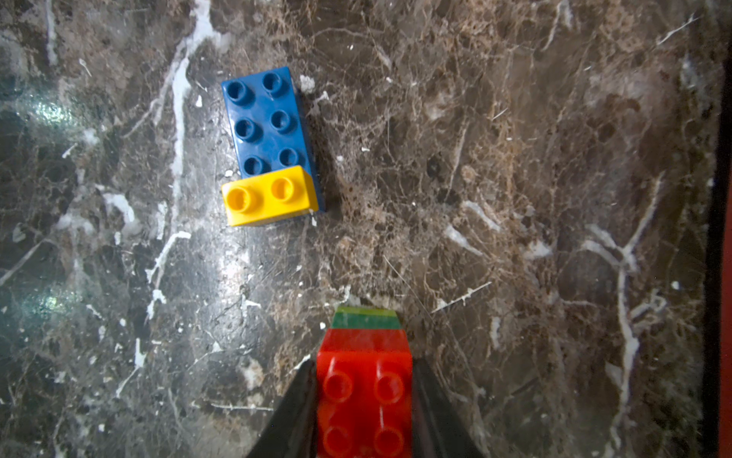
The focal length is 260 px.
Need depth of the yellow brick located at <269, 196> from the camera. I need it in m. 0.097 m
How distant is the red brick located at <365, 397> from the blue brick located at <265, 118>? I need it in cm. 11.2 cm
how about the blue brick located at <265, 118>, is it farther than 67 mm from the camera yes
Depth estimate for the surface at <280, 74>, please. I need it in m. 0.117 m
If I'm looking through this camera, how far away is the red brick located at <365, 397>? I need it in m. 0.083 m
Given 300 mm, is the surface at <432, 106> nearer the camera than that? yes
